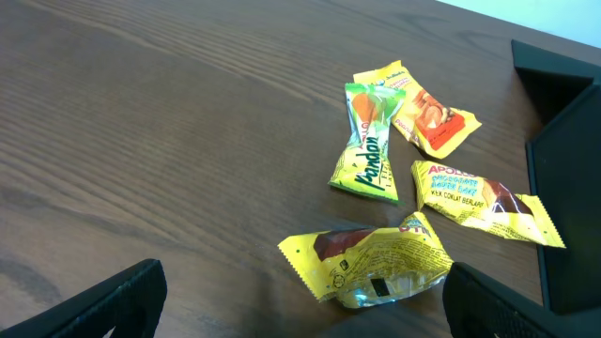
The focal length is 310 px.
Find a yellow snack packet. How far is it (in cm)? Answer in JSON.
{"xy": [368, 267], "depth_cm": 18.1}
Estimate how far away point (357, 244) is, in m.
0.18
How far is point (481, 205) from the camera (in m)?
0.24
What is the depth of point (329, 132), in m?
0.29
